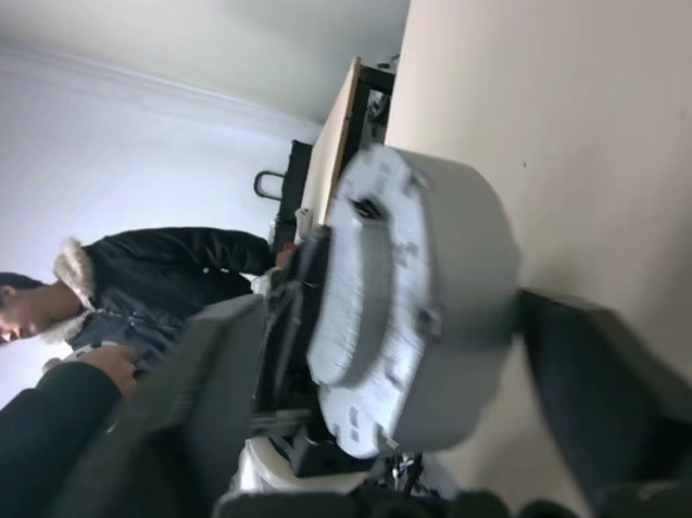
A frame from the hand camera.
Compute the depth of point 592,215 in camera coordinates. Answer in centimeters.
20.9 centimeters

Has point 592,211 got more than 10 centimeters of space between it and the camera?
yes

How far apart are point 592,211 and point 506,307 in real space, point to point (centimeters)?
13.9 centimeters

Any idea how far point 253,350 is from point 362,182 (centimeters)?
6.5 centimeters

